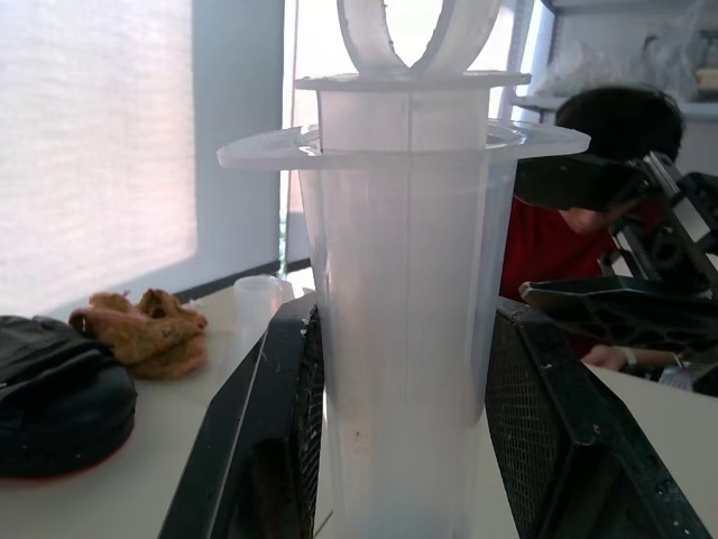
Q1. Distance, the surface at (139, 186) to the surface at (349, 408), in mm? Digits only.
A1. 853

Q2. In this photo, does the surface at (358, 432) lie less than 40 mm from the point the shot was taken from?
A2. no

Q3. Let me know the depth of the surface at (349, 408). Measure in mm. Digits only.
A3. 90

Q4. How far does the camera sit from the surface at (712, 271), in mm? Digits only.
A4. 151

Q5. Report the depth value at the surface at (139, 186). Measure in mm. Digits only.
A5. 818

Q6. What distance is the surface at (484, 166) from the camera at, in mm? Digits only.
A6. 68

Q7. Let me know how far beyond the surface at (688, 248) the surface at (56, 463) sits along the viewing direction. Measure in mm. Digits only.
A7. 205

